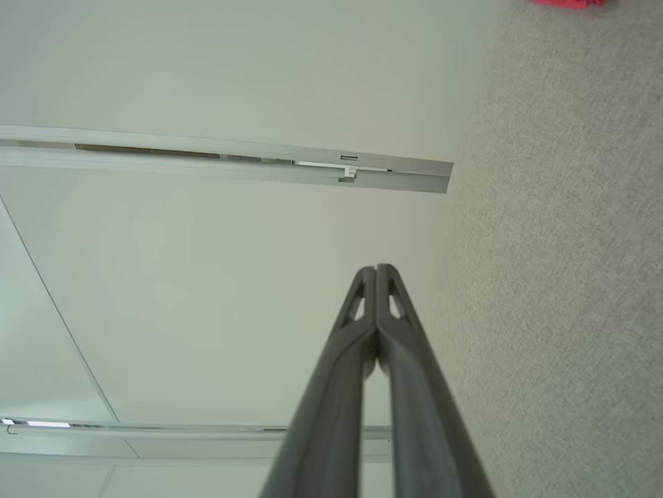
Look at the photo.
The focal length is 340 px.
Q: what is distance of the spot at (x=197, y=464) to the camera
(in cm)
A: around 140.6 cm
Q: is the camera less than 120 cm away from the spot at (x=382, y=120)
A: yes
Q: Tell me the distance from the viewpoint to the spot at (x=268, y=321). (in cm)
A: around 100.1 cm
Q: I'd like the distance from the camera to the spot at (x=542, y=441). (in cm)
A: around 19.7 cm
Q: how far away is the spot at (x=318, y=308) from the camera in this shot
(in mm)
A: around 964 mm
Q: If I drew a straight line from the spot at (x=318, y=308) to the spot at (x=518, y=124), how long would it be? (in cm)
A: around 78.5 cm
